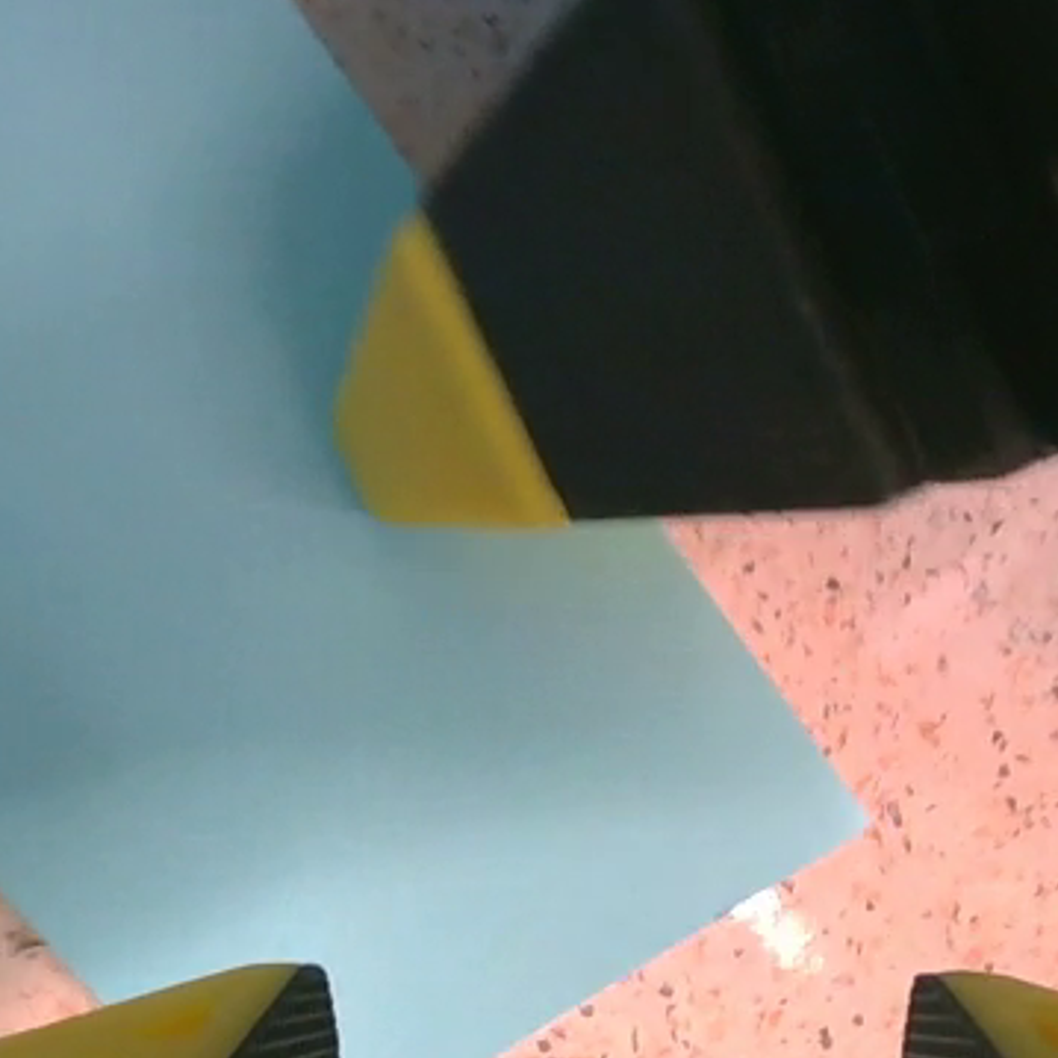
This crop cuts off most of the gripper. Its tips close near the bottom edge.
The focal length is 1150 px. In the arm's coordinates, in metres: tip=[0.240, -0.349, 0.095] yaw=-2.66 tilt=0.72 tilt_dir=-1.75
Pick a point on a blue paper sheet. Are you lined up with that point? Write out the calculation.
Blue paper sheet: at (30, 198)
Where the gripper would land if it went straight down: (352, 874)
Error right in the image: about -0.045 m
Error up in the image: about 0.093 m
Image right, in the arm's axes = (cos(yaw), sin(yaw)) = (cos(-2.66), sin(-2.66)) = (-0.886, -0.463)
Image up, in the arm's axes = (-sin(yaw), cos(yaw)) = (0.463, -0.886)
Move = error right * image right + error up * image up = -0.045 * (-0.886, -0.463) + 0.093 * (0.463, -0.886) = (0.083, -0.062) m
Target = tip + move = (0.240, -0.349) + (0.083, -0.062) = (0.323, -0.411) m
Length of the move = sqrt(0.083^2 + (-0.062)^2) = 0.104 m
Lined up (within 0.02 m)? 0.104 >= 0.02, so no
